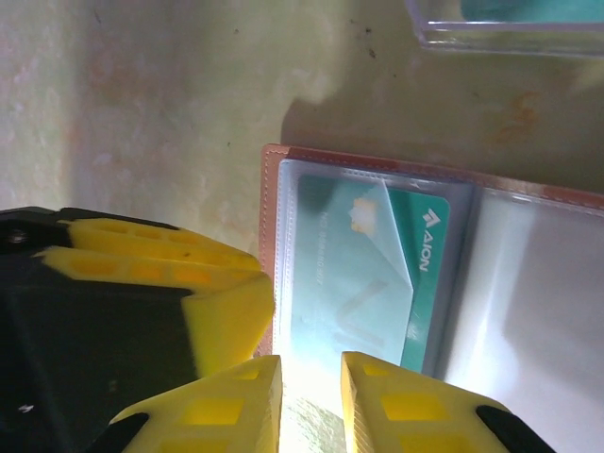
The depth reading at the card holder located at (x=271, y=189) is 161 mm.
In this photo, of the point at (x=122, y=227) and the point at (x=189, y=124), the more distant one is the point at (x=189, y=124).
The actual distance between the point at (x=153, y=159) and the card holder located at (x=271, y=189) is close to 94 mm.
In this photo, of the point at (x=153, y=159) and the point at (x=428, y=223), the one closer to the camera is the point at (x=428, y=223).
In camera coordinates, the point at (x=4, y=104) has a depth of 358 mm.
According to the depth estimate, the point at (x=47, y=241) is 112 mm from the camera.
